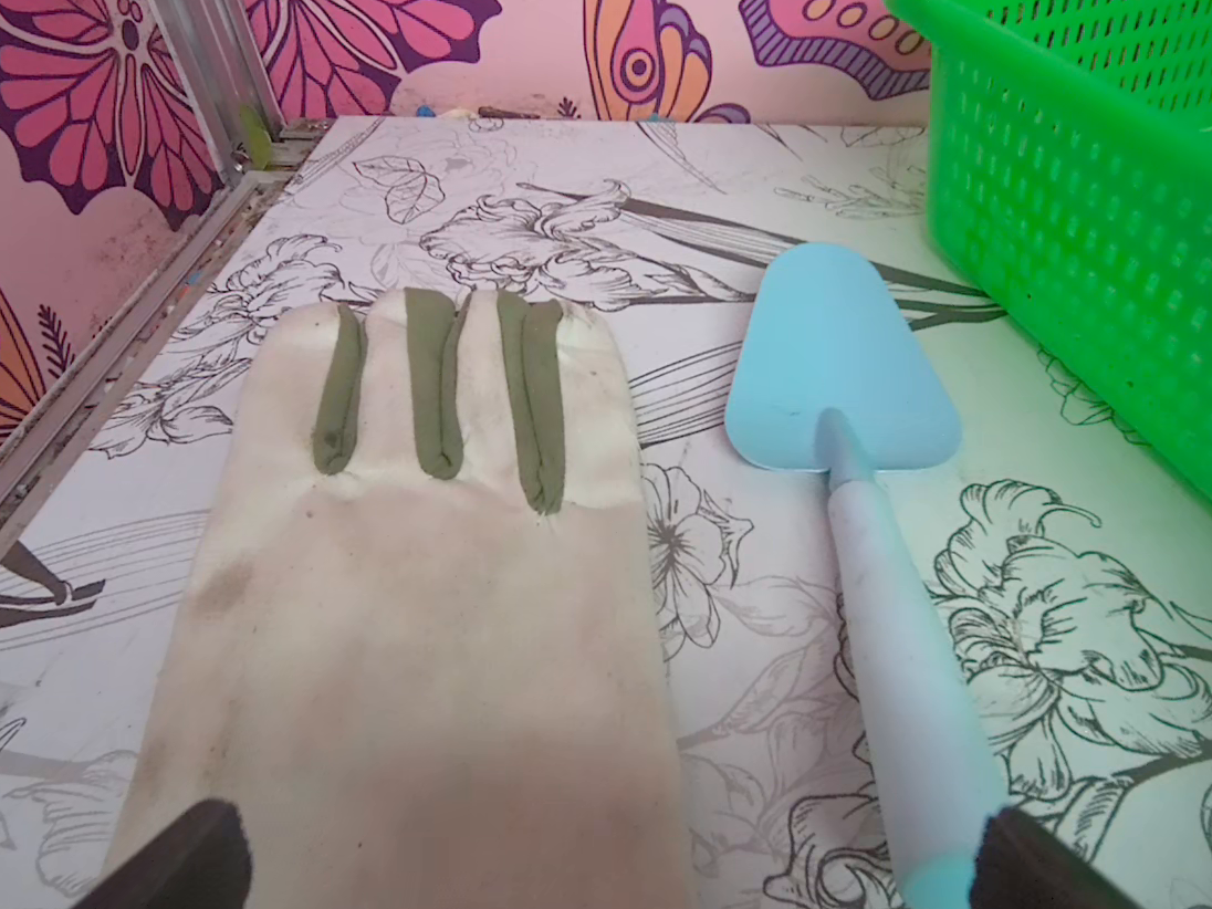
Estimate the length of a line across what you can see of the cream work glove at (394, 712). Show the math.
Real size ≈ 12.8 cm
Endpoints: (145, 739), (663, 683)
Apparent size = √((663 − 145)² + (739 − 683)²) = 521 px
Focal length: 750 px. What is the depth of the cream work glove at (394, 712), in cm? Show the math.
Depth = focal length × real size / apparent size = 750 × 12.8 / 521 = 18.4 cm
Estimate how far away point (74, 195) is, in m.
0.36
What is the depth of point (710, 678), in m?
0.20
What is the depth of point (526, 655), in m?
0.19
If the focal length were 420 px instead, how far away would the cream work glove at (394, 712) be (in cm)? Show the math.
Depth = focal length × real size / apparent size = 420 × 12.8 / 521 = 10.3 cm
